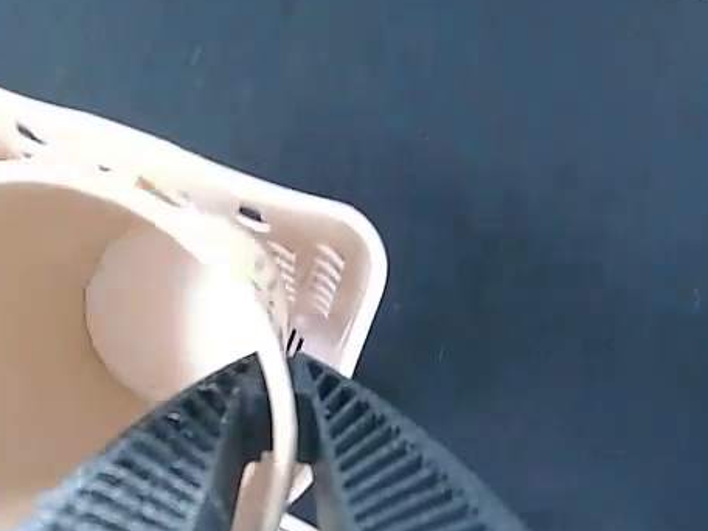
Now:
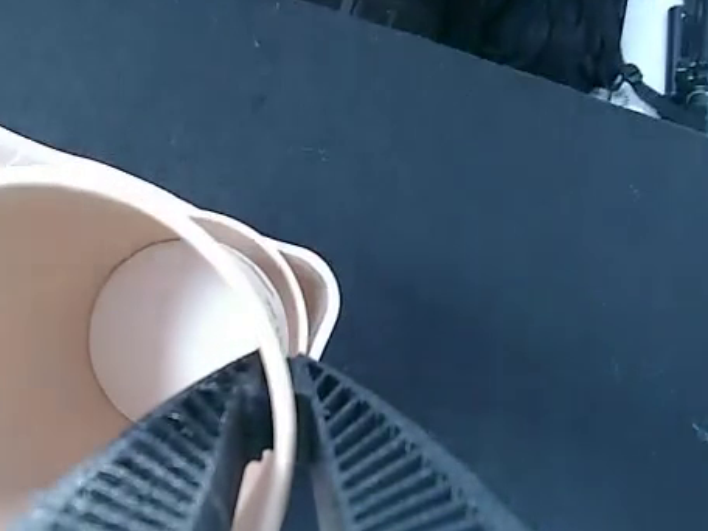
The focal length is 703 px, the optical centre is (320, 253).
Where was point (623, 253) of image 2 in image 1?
[699, 163]
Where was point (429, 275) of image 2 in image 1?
[480, 201]
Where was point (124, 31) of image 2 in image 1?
out of view
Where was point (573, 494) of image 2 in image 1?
[645, 430]
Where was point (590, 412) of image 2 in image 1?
[663, 341]
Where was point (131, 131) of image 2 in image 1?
[144, 60]
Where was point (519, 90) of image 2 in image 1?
out of view
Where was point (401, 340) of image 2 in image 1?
[451, 274]
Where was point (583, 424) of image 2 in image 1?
[655, 355]
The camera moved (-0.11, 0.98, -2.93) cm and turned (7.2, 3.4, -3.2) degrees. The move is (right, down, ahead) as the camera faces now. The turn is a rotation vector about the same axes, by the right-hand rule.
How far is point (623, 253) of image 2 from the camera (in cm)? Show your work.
Match in image 1: (699, 163)
Lens distortion: small
Without the rotation = (699, 163) rotated by (-7.2, -3.4, 3.2) degrees = (646, 272)
Shift in x = 646 − 623 = 23 px
Pixels from centre = 646 − 320 = 326 px
Depth = (focal length × move right − pixels from centre × move ahead) ÷ shift = (703 × (-0.11) − 326 × (-2.93)) ÷ 23 = (-77.33 − (-955.18)) ÷ 23 = 877.85 ÷ 23 = 38.2 cm
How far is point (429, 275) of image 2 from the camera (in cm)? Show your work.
Match in image 1: (480, 201)
Lens distortion: small
Without the rotation = (480, 201) rotated by (-7.2, -3.4, 3.2) degrees = (437, 297)
Shift in y = 297 − 275 = 22 px
Pixels from centre = 297 − 253 = 44 px
Depth = (focal length × move down − pixels from centre × move ahead) ÷ shift = (703 × 0.98 − 44 × (-2.93)) ÷ 22 = (688.94 − (-128.92)) ÷ 22 = 817.86 ÷ 22 = 37.2 cm
